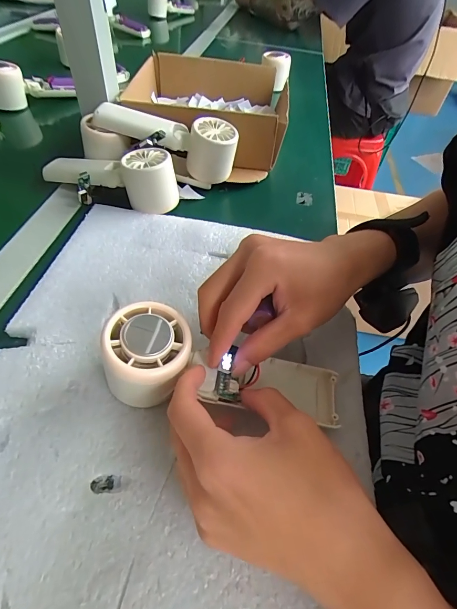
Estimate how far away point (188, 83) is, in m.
0.464
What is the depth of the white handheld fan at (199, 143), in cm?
40.9
